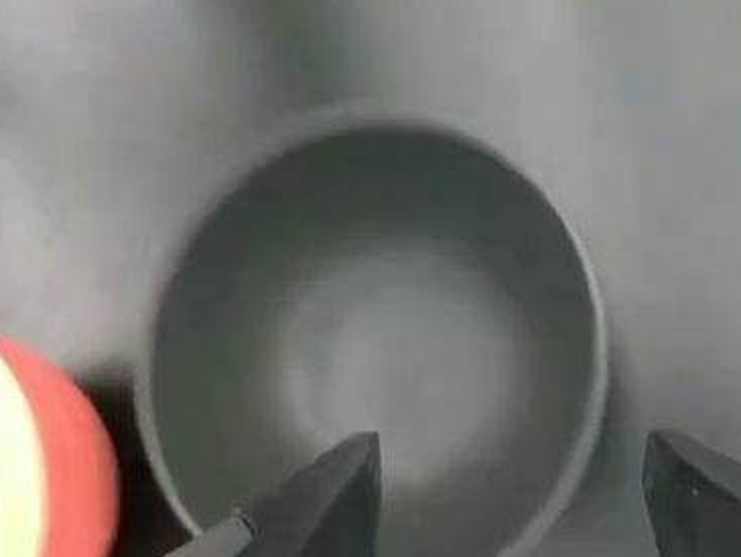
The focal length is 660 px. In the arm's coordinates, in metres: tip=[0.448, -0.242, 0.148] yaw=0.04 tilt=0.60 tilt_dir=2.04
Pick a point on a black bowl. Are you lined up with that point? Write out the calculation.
Black bowl: at (384, 401)
Where the gripper would land if lowered vertically: (581, 464)
Error right in the picture ≈ -0.077 m
Error up in the picture ≈ 0.025 m
Picture right, in the arm's axes = (cos(yaw), sin(yaw)) = (cos(0.04), sin(0.04)) = (0.999, 0.040)
Picture up, in the arm's axes = (-sin(yaw), cos(yaw)) = (-0.040, 0.999)
Move = error right * picture right + error up * picture up = -0.077 * (0.999, 0.040) + 0.025 * (-0.040, 0.999) = (-0.078, 0.022) m
Goal = tip + move = (0.448, -0.242) + (-0.078, 0.022) = (0.370, -0.220) m
Distance to move = sqrt((-0.078)^2 + 0.022^2) = 0.081 m
Lined up (within 0.02 m)? 0.081 >= 0.02, so no
